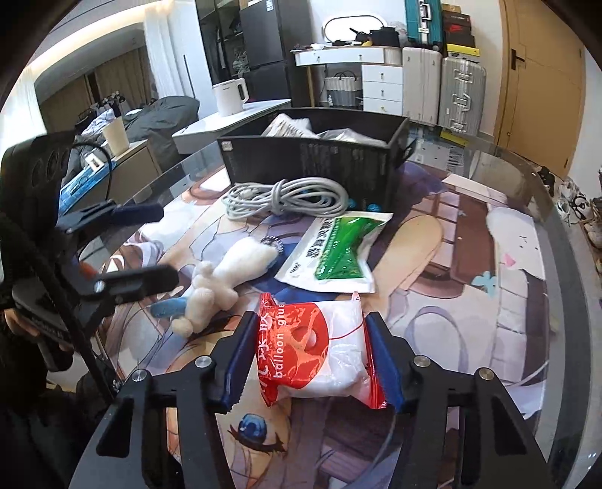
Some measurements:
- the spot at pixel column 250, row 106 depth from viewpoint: 1.211 m
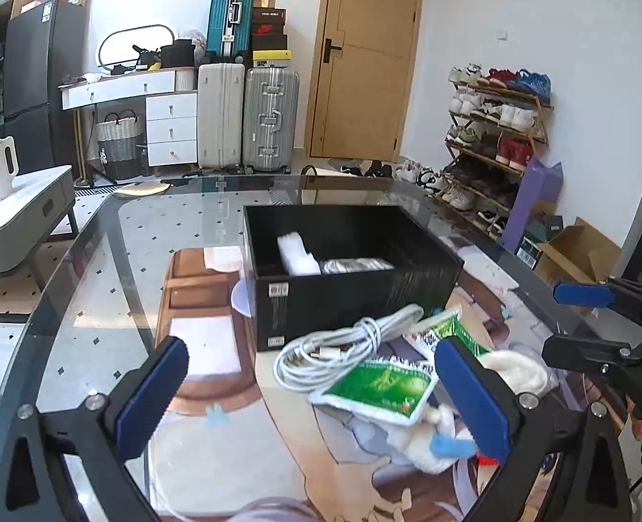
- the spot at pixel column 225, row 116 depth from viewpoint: 1.635 m
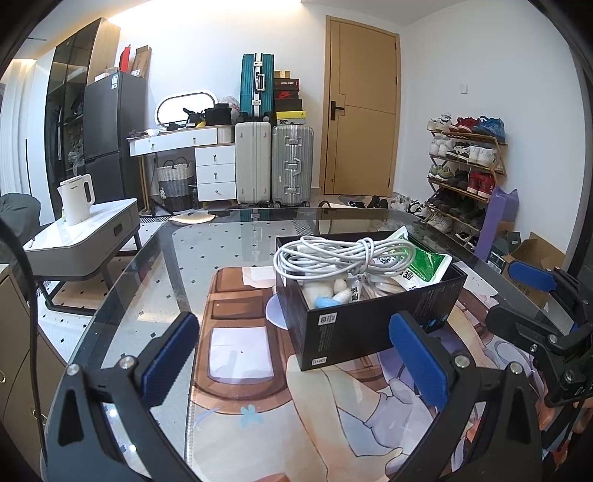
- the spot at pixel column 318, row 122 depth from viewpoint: 2.127 m
